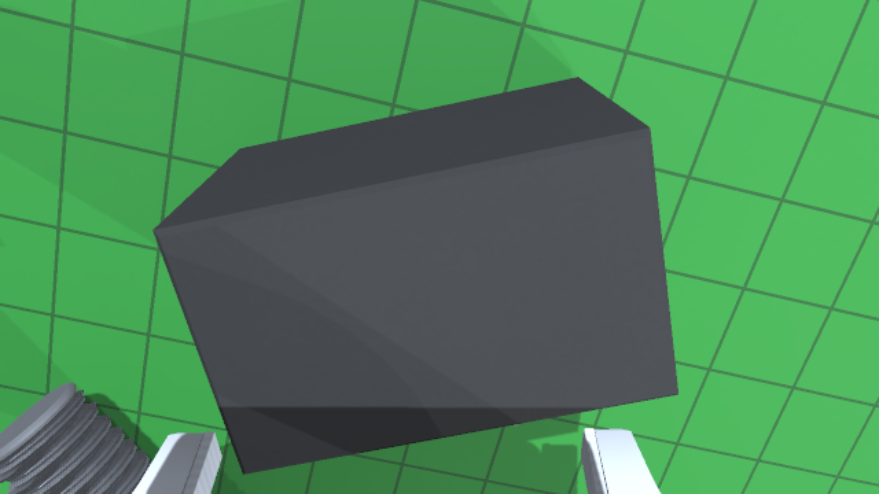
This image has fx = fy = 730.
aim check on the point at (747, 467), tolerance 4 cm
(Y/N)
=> N.
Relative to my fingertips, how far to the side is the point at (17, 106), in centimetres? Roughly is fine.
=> 7 cm to the left, roughly.
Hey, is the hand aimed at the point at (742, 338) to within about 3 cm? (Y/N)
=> N.
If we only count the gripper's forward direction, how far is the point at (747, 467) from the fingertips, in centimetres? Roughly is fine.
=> 2 cm.
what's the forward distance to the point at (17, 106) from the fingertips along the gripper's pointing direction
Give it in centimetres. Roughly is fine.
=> That'd be 4 cm.
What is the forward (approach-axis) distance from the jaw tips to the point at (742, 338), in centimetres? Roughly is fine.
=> About 3 cm.
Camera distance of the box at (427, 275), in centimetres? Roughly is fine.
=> About 9 cm from the camera.
